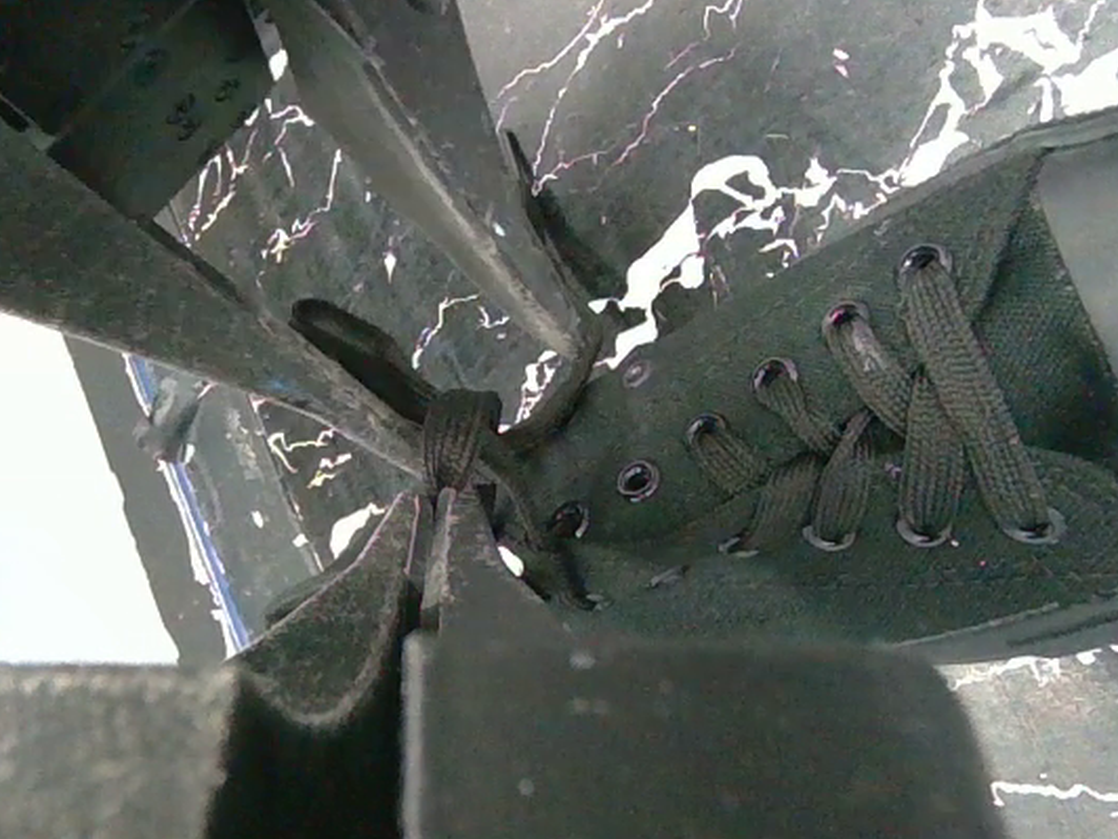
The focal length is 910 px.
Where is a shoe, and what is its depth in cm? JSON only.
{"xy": [997, 440], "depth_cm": 14.4}
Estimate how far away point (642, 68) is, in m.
0.236
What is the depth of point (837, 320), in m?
0.165
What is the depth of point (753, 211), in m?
0.219
